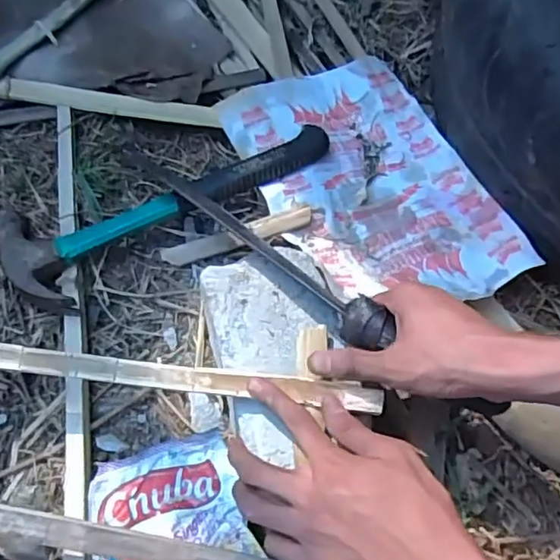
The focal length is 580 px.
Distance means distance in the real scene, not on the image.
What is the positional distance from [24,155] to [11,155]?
14 mm

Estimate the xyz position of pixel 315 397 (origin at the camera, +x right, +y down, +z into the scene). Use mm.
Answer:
(25, 85, 421)

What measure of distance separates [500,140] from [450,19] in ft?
0.437

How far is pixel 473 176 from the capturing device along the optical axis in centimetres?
58.0

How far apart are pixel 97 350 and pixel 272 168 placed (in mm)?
238

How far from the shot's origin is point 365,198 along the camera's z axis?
1.937ft

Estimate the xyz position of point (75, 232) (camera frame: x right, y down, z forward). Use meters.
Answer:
(-0.192, -0.045, 0.536)

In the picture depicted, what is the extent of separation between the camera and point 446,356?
369 mm

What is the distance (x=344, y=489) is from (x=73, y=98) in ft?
1.641

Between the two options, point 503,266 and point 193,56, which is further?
point 193,56

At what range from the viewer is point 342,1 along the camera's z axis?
0.730 meters

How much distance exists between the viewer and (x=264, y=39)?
690mm

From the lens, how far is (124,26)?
2.239 feet

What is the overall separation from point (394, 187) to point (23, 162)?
1.256 feet

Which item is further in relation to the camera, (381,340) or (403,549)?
(381,340)

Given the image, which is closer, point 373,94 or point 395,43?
point 373,94

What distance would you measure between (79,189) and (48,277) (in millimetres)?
104

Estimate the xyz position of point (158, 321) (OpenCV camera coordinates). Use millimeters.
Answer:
(-112, 38, 528)

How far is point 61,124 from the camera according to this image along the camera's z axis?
0.620m

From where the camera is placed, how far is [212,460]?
0.453 meters

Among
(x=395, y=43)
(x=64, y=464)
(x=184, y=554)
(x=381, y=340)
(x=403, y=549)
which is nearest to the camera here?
(x=403, y=549)

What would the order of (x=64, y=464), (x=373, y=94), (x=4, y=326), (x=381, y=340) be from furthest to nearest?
(x=373, y=94) > (x=4, y=326) > (x=64, y=464) > (x=381, y=340)

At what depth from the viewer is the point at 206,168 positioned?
618 mm
